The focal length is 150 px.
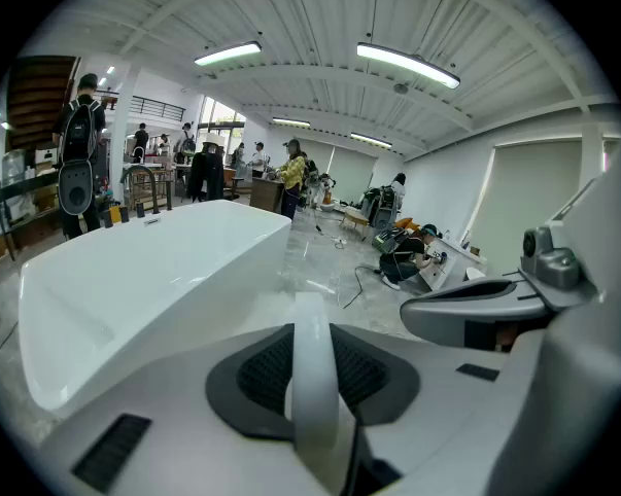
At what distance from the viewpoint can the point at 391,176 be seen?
16.193ft

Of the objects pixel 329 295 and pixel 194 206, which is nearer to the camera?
pixel 194 206

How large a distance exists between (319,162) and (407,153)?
10.274 feet

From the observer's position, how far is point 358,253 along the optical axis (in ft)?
8.223

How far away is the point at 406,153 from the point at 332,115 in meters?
2.823

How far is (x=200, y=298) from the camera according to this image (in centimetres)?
40.2

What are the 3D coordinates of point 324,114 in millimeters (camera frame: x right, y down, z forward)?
(411, -3666, 3498)

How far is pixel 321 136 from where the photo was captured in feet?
16.521

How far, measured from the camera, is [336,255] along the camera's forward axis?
2.198 meters

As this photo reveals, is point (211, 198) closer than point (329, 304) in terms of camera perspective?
No

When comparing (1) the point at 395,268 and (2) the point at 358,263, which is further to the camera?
(2) the point at 358,263

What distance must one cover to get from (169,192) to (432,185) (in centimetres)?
459.2

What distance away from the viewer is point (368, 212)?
16.881ft

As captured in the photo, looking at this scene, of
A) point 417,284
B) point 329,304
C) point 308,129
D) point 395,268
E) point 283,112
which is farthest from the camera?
point 308,129

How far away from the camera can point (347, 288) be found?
153.0 centimetres

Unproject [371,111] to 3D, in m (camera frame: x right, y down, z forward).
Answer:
(1.441, -3.216, 2.839)

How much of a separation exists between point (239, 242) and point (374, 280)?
1.661m

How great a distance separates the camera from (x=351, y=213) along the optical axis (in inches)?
135.63

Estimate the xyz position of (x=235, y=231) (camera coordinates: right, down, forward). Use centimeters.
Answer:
(-39.3, -9.0, 76.1)

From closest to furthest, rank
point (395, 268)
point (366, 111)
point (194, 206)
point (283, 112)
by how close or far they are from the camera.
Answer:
point (194, 206) < point (395, 268) < point (366, 111) < point (283, 112)

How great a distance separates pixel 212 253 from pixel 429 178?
15.210 feet

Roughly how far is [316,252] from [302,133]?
5.331m

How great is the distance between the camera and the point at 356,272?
1.902 m
